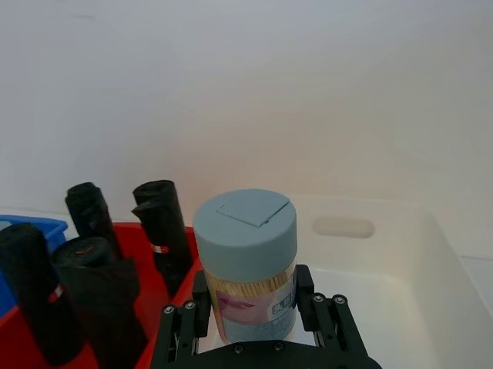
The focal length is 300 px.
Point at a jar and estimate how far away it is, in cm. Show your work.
Pixel: (243, 227)
Edges: (204, 268), (294, 262)
Size in pixels = sqrt((294 - 204)^2 + (268 - 262)^2) = 90 px
True size ≈ 3.8 cm
Depth = focal length * true size / size in pixels = 300 * 3.8 / 90 = 12.7 cm
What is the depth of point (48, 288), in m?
0.294
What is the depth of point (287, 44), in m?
0.369
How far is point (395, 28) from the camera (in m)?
0.330
